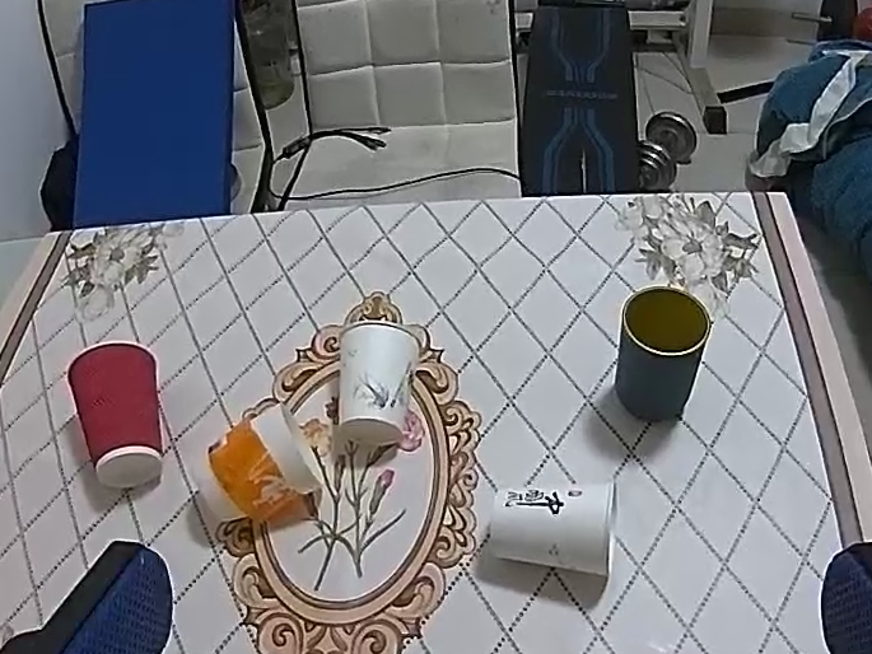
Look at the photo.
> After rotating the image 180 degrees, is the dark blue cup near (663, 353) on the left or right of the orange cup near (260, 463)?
left
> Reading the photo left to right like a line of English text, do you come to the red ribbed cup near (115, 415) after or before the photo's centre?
before
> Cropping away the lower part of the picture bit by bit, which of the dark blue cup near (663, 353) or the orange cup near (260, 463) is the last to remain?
the dark blue cup
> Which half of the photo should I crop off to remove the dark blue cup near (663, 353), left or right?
right
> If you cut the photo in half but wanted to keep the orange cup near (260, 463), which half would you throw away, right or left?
right
